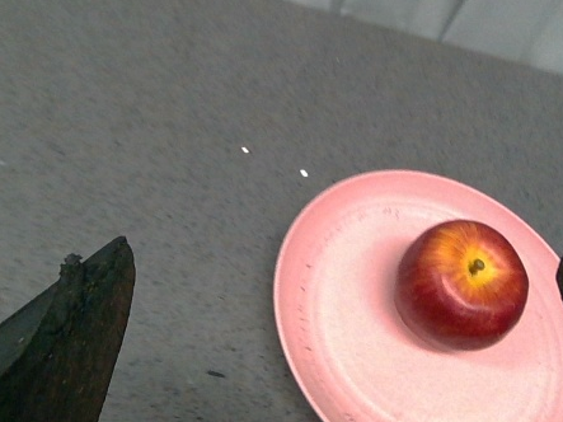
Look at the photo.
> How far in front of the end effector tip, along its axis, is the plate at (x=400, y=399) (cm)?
Still 11.9 cm.
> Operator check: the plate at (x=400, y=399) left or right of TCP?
I'd say right.
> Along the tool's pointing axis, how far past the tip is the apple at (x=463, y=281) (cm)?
Something like 14.4 cm.
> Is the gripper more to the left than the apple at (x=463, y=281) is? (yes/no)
yes
